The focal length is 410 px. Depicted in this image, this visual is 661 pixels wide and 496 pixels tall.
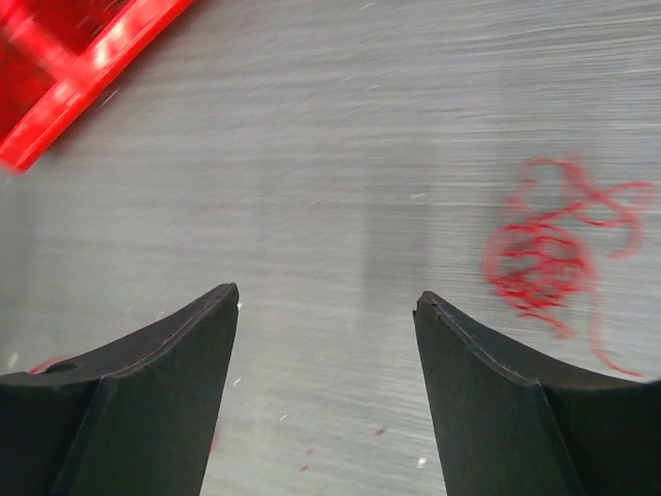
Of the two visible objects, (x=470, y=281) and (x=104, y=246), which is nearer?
(x=470, y=281)

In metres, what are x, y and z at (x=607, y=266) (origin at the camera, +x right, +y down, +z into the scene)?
(0.178, 0.012, 0.259)

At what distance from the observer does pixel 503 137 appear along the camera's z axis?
0.913 feet

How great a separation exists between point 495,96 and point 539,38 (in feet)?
0.152

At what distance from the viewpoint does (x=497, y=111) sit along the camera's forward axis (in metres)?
0.280

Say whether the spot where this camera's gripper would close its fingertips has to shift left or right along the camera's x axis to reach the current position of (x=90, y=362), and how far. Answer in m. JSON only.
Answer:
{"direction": "left", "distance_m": 0.044}

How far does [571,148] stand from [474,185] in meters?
0.065

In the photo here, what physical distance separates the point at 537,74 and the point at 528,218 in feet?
0.321

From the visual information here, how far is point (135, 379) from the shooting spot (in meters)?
0.073

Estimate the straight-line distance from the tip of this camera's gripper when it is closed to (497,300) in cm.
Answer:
17.5

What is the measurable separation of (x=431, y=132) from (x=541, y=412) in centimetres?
26.0

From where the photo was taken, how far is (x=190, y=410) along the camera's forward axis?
4.02 inches

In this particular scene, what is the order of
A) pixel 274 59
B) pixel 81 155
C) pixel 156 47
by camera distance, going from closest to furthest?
pixel 274 59 → pixel 156 47 → pixel 81 155

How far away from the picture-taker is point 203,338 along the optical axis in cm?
11.1

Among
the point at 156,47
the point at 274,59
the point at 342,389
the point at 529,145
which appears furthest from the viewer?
the point at 156,47

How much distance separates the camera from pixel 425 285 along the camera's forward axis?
29.3cm

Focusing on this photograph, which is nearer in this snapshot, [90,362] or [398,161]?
[90,362]

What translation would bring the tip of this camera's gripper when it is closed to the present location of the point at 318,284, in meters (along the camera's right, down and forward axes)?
(-0.008, 0.011, 0.169)

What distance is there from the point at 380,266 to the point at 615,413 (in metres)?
0.256

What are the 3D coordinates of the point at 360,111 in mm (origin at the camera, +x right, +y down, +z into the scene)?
(22, -104, 309)

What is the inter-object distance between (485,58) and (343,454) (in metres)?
0.310

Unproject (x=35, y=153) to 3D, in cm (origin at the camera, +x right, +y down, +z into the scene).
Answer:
(-27.7, -8.8, 37.4)

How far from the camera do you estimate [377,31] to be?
30.6 cm

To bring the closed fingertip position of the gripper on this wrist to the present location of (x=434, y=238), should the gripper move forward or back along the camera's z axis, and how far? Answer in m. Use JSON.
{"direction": "forward", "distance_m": 0.143}

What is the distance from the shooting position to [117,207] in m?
0.380

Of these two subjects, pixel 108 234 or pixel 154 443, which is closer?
pixel 154 443

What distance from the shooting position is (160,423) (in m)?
0.084
